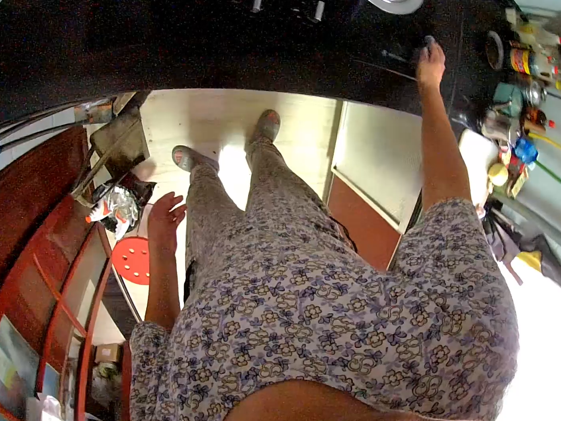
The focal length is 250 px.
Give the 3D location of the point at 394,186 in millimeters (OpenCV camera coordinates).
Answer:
(484, -103, 961)

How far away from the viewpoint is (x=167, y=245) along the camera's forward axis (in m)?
0.413

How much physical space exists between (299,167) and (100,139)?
1.153 meters

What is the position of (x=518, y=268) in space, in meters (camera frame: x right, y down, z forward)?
(0.959, 0.250, 0.614)

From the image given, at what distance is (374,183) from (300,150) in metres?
0.532

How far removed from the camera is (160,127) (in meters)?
1.045

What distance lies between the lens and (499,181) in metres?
0.613

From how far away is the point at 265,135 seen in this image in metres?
1.136

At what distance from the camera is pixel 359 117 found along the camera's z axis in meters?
1.062

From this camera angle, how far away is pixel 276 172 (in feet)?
2.216

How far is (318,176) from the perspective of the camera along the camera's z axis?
147.7cm

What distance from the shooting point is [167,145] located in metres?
1.133

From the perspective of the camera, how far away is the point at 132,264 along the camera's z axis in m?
1.043

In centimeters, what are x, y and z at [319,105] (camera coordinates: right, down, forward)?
(22.0, -60.6, 130.1)
